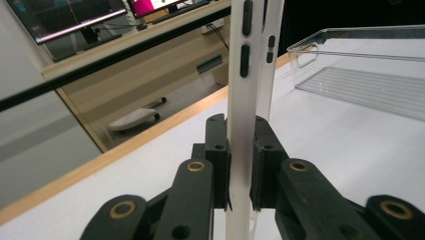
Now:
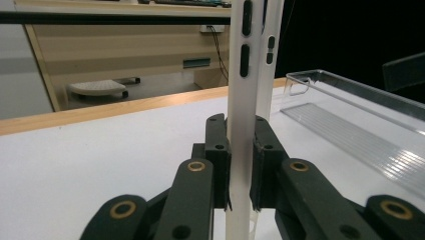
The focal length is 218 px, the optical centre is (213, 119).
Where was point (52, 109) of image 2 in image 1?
[101, 152]
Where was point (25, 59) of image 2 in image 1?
[66, 117]
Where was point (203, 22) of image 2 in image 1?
[201, 24]
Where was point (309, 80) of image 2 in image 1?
[315, 44]
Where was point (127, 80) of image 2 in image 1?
[155, 103]
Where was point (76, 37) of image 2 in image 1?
[98, 83]
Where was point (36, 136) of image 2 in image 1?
[79, 188]
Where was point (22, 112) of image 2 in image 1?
[79, 162]
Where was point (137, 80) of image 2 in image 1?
[164, 99]
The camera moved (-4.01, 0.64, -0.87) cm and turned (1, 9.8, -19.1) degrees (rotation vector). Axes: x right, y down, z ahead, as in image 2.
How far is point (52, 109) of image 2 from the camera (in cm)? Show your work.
Match in image 1: (101, 152)
Lens distortion: small
Without the rotation = (101, 152) rotated by (-1, -9.8, 19.1) degrees = (43, 110)
Parallax in x = 43 - 52 = -9 px, too small to triangulate
Depth by eye ≈ 123.4 cm
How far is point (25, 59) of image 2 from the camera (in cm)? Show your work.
Match in image 1: (66, 117)
Lens distortion: small
Without the rotation = (66, 117) rotated by (-1, -9.8, 19.1) degrees = (15, 59)
Parallax in x = 15 - 25 = -10 px
Pixels from centre = 15 - 213 = -198 px
Depth = (focal length · move right - pixels from centre · move ahead) / parallax = (218 · (-4.01) - (-198) · (-0.87)) / (-10) = (-874.18 - 172.26) / (-10) = -1046.44 / (-10) = 104.6 cm
